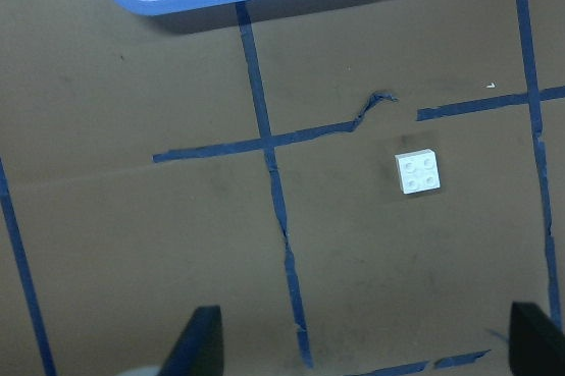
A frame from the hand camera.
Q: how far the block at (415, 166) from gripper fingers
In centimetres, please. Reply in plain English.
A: The fingertips are 25.2 cm from the block at (415, 166).
